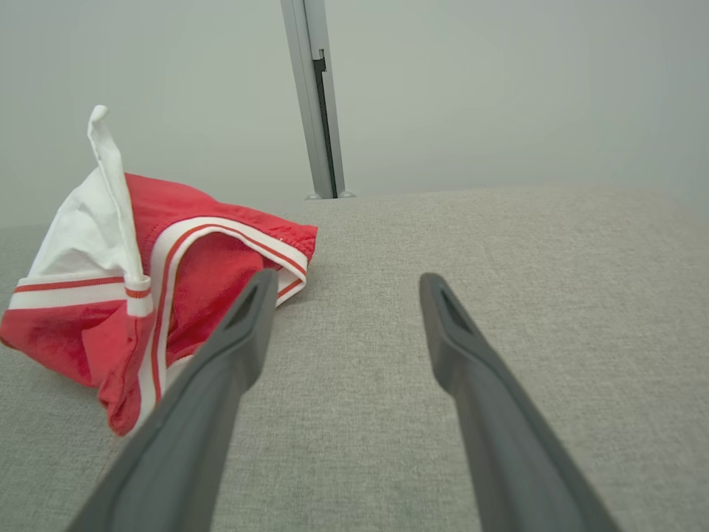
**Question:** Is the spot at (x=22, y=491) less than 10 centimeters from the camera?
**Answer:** no

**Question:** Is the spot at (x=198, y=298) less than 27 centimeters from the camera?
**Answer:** yes

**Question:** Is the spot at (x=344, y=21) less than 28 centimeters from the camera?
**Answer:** no

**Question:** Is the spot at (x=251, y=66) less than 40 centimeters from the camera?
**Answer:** no

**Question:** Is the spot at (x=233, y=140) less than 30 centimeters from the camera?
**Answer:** no

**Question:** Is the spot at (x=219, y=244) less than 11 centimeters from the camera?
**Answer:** no

